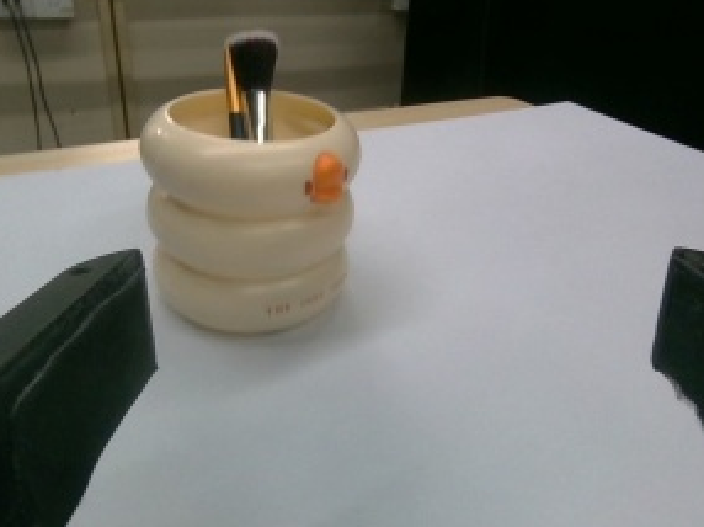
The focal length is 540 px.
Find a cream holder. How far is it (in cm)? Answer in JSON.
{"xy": [249, 205], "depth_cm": 22.2}
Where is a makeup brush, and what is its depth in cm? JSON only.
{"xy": [249, 43], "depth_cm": 27.0}
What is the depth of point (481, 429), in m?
0.227
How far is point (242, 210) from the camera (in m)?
0.224
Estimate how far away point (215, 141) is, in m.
0.219
